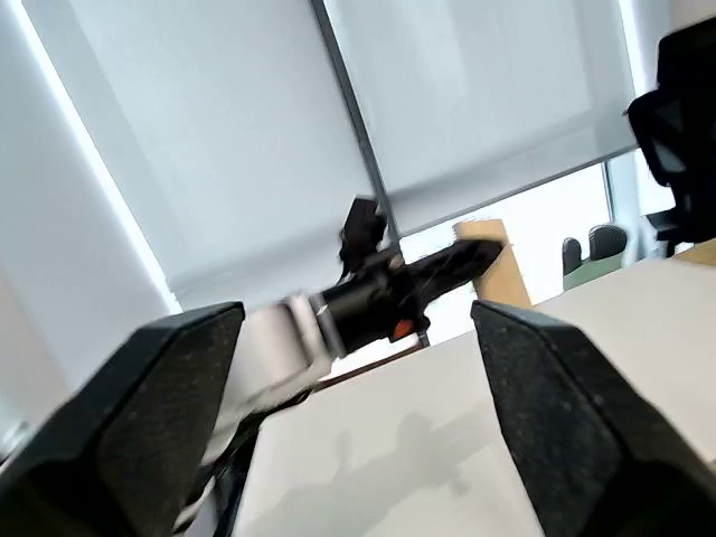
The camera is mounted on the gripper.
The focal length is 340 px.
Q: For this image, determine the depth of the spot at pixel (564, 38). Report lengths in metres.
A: 1.350 m.
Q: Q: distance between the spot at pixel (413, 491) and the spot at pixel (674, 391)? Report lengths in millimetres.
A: 274 mm.
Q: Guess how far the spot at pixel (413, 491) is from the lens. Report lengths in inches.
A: 13.4 in.
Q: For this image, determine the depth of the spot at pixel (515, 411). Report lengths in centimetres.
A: 7.8 cm.
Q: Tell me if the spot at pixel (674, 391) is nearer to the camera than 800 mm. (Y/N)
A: Y.
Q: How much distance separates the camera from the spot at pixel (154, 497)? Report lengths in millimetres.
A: 63 mm.
